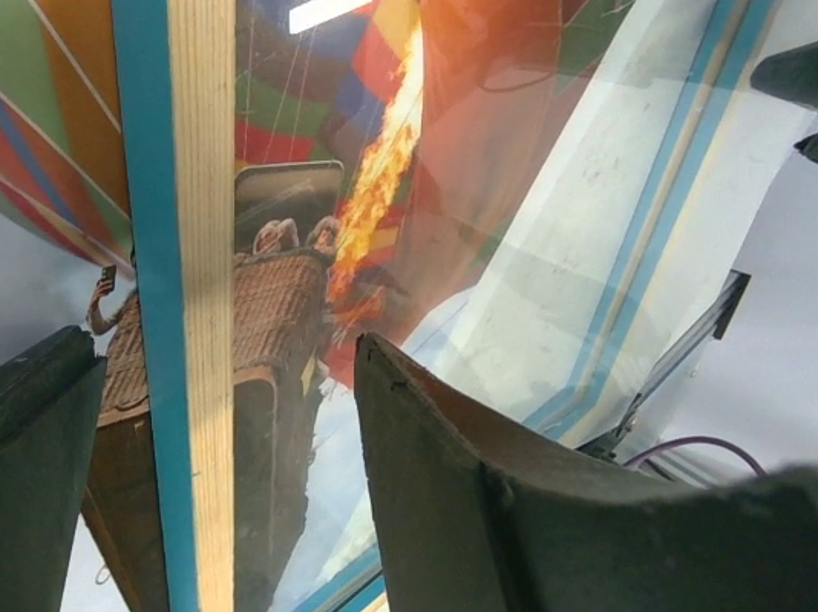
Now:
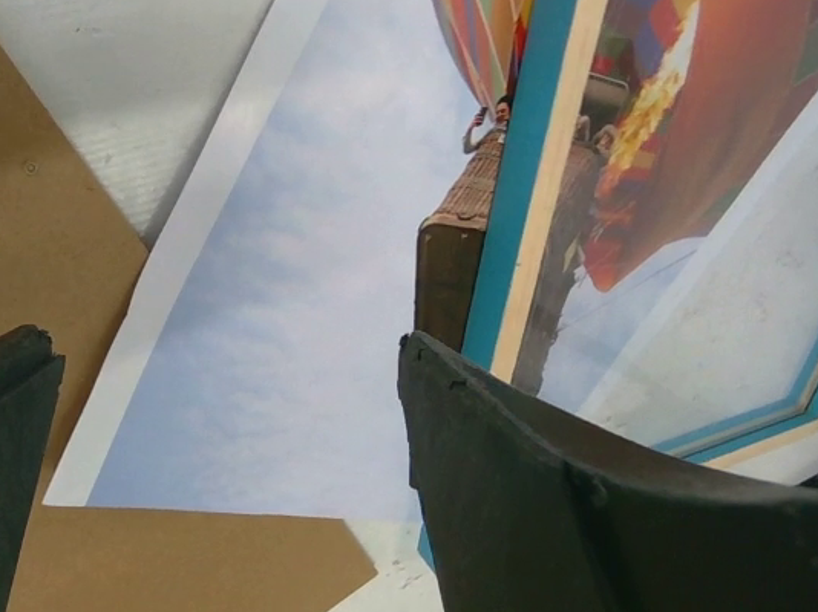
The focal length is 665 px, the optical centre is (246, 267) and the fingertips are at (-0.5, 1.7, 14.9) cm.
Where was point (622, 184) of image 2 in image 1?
[361, 274]
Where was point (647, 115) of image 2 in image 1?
[377, 188]
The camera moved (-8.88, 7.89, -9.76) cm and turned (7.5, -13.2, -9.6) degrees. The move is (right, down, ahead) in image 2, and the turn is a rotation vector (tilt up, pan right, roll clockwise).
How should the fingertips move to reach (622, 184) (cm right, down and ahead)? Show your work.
Match in image 1: (361, 274)
Lens distortion: small
Without the rotation = (361, 274) rotated by (-7.5, 13.2, 9.6) degrees = (520, 400)
Parallax in y = 400 - 184 = 216 px
Pixels from centre = 400 - 267 = 133 px
Depth = (focal length * move down - pixels from centre * move ahead) / parallax = (665 * 7.89 - 133 * (-9.76)) / 216 = (5246.85 - (-1298.08)) / 216 = 6544.93 / 216 = 30.3 cm
Right of the camera: about 17.3 cm
Down from the camera: about -3.8 cm
Offset = (right, down, depth) - fingertips = (17.3, -3.8, 30.3) - (-0.5, 1.7, 14.9) = (17.8, -5.5, 15.4) cm
Between the fingers? no
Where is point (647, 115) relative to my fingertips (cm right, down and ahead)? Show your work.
Match in image 1: (377, 188)
Lens distortion: small
Without the rotation = (377, 188) rotated by (-7.5, 13.2, 9.6) degrees = (550, 311)
Parallax in y = 311 - 115 = 196 px
Pixels from centre = 311 - 267 = 44 px
Depth = (focal length * move down - pixels from centre * move ahead) / parallax = (665 * 7.89 - 44 * (-9.76)) / 196 = (5246.85 - (-429.44)) / 196 = 5676.29 / 196 = 29.0 cm
Right of the camera: about 17.7 cm
Down from the camera: about -6.7 cm
Offset = (right, down, depth) - fingertips = (17.7, -6.7, 29.0) - (-0.5, 1.7, 14.9) = (18.2, -8.4, 14.1) cm
Between the fingers? no
